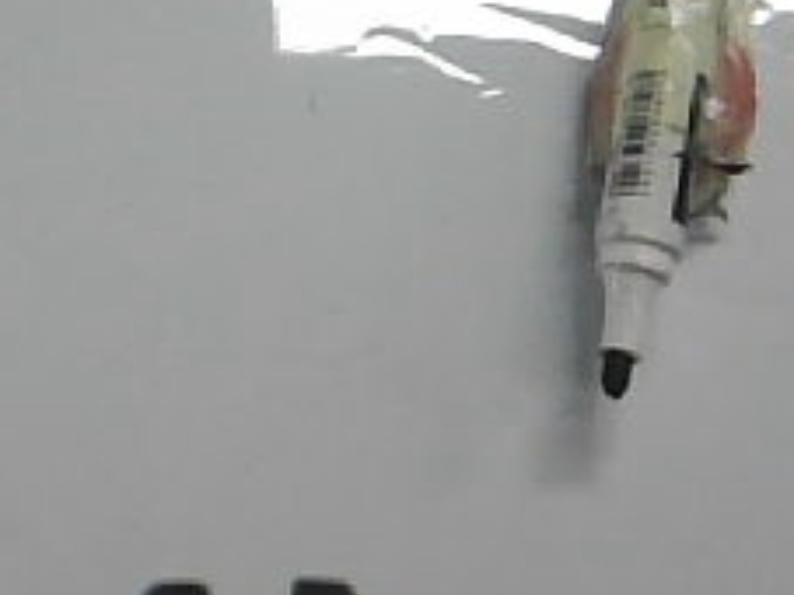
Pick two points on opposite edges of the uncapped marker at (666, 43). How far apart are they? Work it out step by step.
Real size ≈ 2.4 cm
Edges: (608, 41), (748, 46)
Apparent size = sqrt((748 - 608)^2 + (46 - 41)^2) = 140 px
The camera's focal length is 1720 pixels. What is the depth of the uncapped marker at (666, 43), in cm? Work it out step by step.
Distance = focal length * real size / apparent size = 1720 * 2.4 / 140 = 29.5 cm
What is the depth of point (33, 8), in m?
0.327
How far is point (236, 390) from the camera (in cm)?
30.2
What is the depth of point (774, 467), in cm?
30.1
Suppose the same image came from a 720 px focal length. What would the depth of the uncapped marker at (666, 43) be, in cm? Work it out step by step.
Distance = focal length * real size / apparent size = 720 * 2.4 / 140 = 12.3 cm
